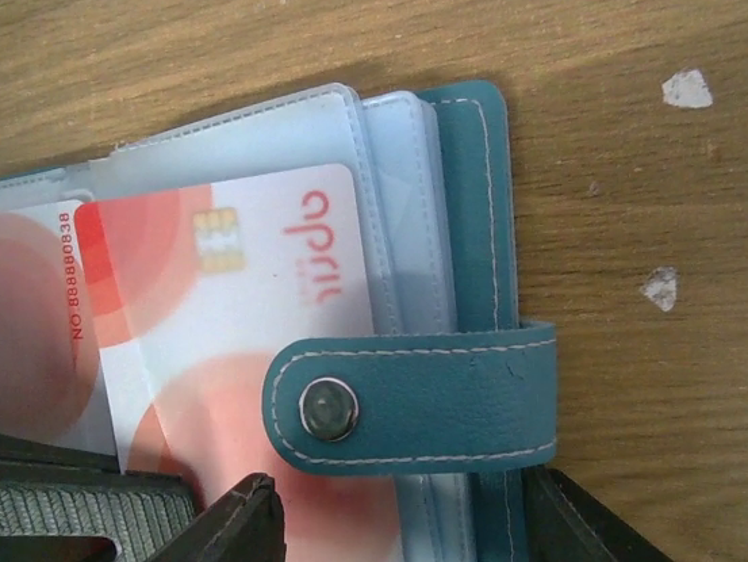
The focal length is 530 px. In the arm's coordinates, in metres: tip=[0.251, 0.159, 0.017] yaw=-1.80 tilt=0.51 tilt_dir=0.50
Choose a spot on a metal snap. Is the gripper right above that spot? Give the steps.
Metal snap: at (328, 400)
Spot straight below the gripper: (403, 502)
Error right in the picture ≈ -0.005 m
Error up in the picture ≈ 0.022 m
Picture right, in the arm's axes = (cos(yaw), sin(yaw)) = (cos(-1.80), sin(-1.80)) = (-0.227, -0.974)
Picture up, in the arm's axes = (-sin(yaw), cos(yaw)) = (0.974, -0.227)
Move = error right × picture right + error up × picture up = -0.005 × (-0.227, -0.974) + 0.022 × (0.974, -0.227) = (0.023, 0.000) m
Goal = tip + move = (0.251, 0.159) + (0.023, 0.000) = (0.274, 0.159) m
Length of the move = √(0.023² + 0.000²) = 0.023 m
Lined up (within 0.02 m)? 0.023 ≥ 0.02, so no
